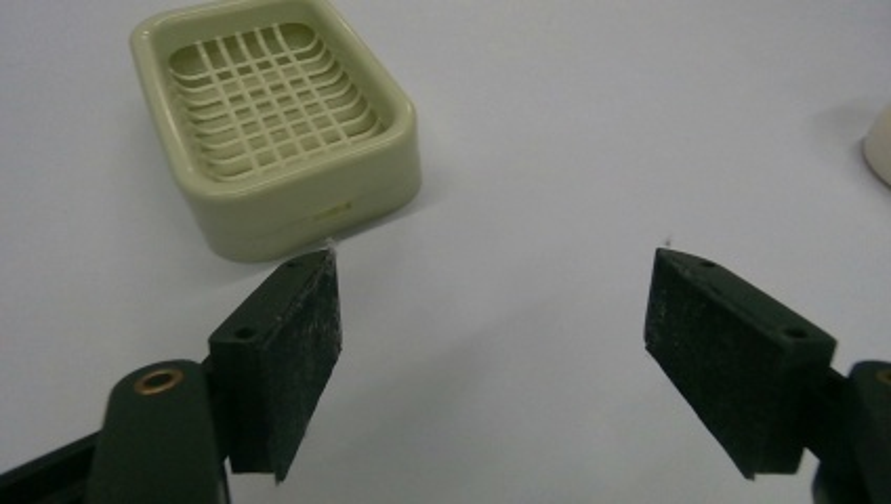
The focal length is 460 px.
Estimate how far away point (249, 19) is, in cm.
20.9
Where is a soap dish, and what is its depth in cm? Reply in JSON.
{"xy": [276, 122], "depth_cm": 18.5}
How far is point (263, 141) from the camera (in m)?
0.178
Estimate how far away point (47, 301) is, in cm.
15.1
